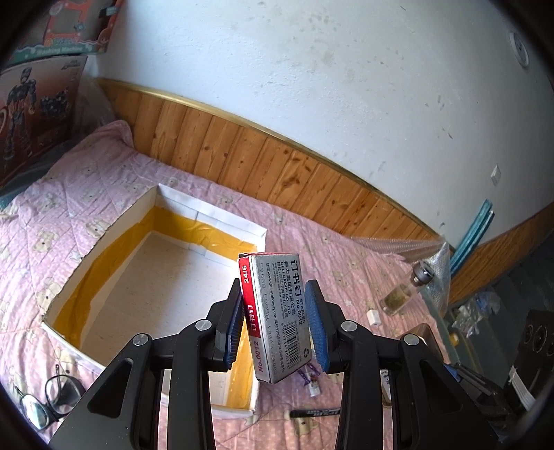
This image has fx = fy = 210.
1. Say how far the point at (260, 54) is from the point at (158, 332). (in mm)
~703 millimeters
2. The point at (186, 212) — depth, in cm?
Its depth is about 36.7 centimeters.
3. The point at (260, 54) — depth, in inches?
18.3 inches from the camera.
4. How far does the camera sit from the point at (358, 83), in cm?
Estimated at 50.7 centimeters.
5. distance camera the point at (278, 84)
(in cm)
52.3 centimeters.
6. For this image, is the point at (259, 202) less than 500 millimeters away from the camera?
No.
